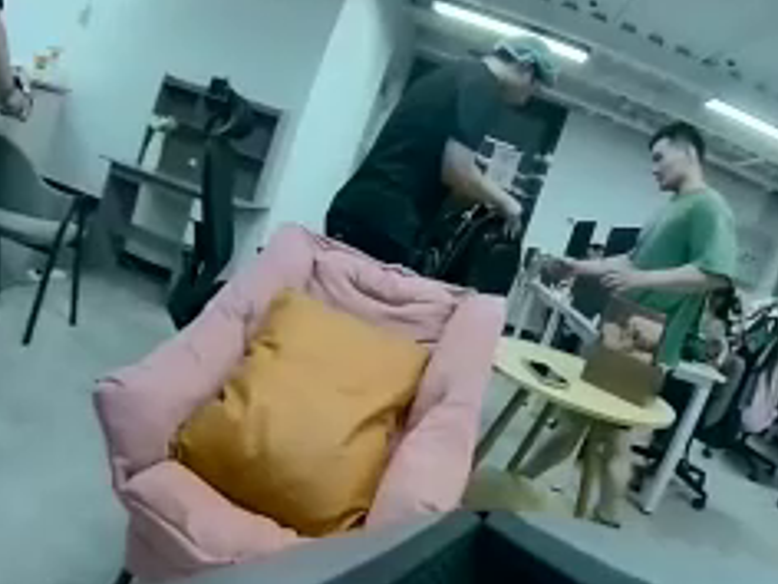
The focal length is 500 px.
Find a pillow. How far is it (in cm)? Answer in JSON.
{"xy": [298, 433], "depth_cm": 81.8}
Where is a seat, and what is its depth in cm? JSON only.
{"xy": [11, 199], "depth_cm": 150.6}
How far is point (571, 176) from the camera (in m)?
4.582
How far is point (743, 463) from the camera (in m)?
3.343
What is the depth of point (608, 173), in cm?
459.7
